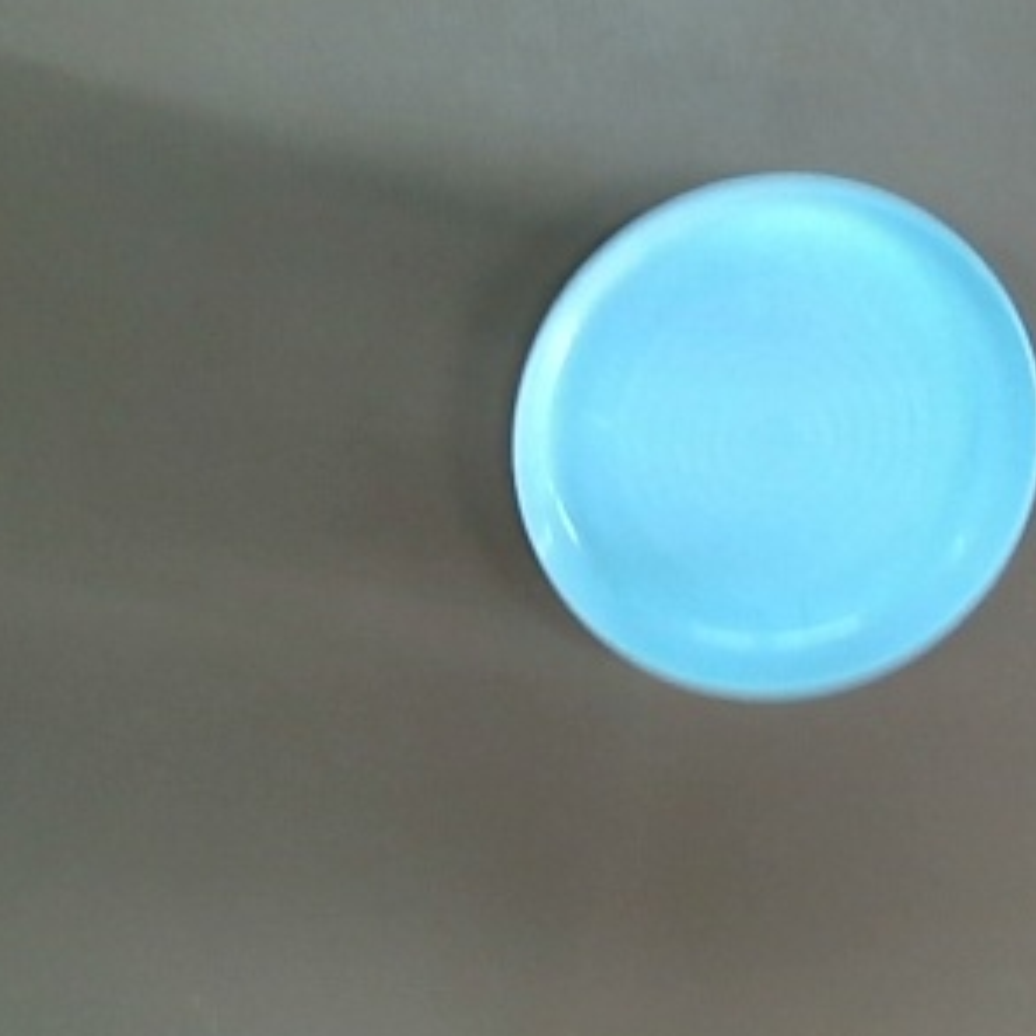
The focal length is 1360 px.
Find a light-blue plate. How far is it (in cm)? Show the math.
Position in the image: (782, 400)
Edge pixels: (778, 176), (778, 698)
Apparent span = 698 - 176 = 522 px
Physical span ~ 18.9 cm
Distance from the camera = focal length * physical span / apparent span = 1360 * 18.9 / 522 = 49.2 cm
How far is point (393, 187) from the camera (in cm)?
44.9
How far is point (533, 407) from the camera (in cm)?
46.6
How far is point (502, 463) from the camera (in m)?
0.49
